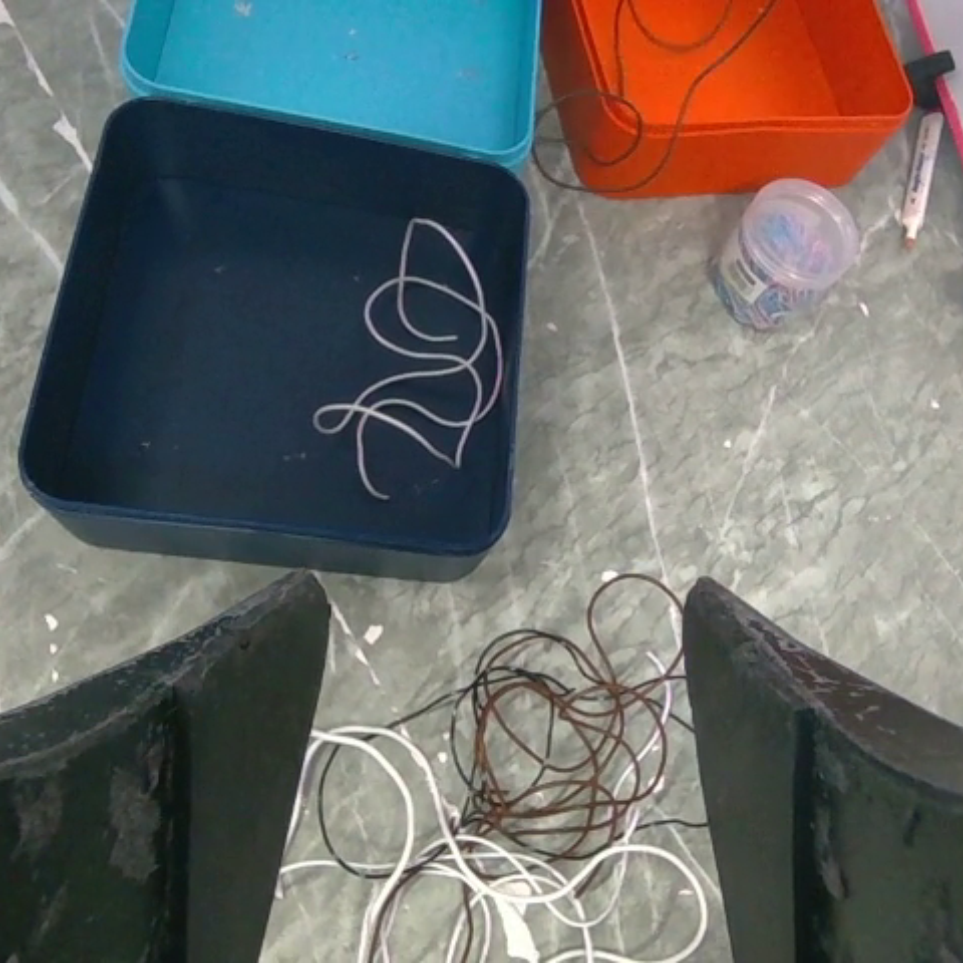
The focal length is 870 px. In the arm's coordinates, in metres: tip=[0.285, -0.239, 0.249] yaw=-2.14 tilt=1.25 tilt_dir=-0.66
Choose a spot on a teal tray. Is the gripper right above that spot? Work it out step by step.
Teal tray: at (332, 61)
Spot straight below the gripper: (382, 716)
Gap right in the image ~ -0.051 m
Gap up in the image ~ 0.334 m
Image right, in the arm's axes = (cos(yaw), sin(yaw)) = (cos(-2.14), sin(-2.14)) = (-0.539, -0.842)
Image up, in the arm's axes = (-sin(yaw), cos(yaw)) = (0.842, -0.539)
Move = gap right * image right + gap up * image up = -0.051 * (-0.539, -0.842) + 0.334 * (0.842, -0.539) = (0.309, -0.137) m
Target = tip + move = (0.285, -0.239) + (0.309, -0.137) = (0.594, -0.376) m
Distance to move = sqrt(0.309**2 + (-0.137)**2) = 0.338 m
Lined up (within 0.02 m)? 0.338 >= 0.02, so no
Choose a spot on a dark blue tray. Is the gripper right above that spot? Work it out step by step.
Dark blue tray: at (211, 342)
Spot straight below the gripper: (382, 716)
Gap right in the image ~ -0.089 m
Gap up in the image ~ 0.164 m
Image right, in the arm's axes = (cos(yaw), sin(yaw)) = (cos(-2.14), sin(-2.14)) = (-0.539, -0.842)
Image up, in the arm's axes = (-sin(yaw), cos(yaw)) = (0.842, -0.539)
Move = gap right * image right + gap up * image up = -0.089 * (-0.539, -0.842) + 0.164 * (0.842, -0.539) = (0.186, -0.013) m
Target = tip + move = (0.285, -0.239) + (0.186, -0.013) = (0.471, -0.252) m
Distance to move = sqrt(0.186**2 + (-0.013)**2) = 0.186 m
Lined up (within 0.02 m)? 0.186 >= 0.02, so no
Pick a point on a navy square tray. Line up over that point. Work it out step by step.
Navy square tray: at (71, 362)
Spot straight below the gripper: (382, 716)
Gap right in the image ~ -0.137 m
Gap up in the image ~ 0.133 m
Image right, in the arm's axes = (cos(yaw), sin(yaw)) = (cos(-2.14), sin(-2.14)) = (-0.539, -0.842)
Image up, in the arm's axes = (-sin(yaw), cos(yaw)) = (0.842, -0.539)
Move = gap right * image right + gap up * image up = -0.137 * (-0.539, -0.842) + 0.133 * (0.842, -0.539) = (0.186, 0.044) m
Target = tip + move = (0.285, -0.239) + (0.186, 0.044) = (0.471, -0.195) m
Distance to move = sqrt(0.186**2 + 0.044**2) = 0.191 m
Lined up before moving (within 0.02 m)? 0.191 >= 0.02, so no
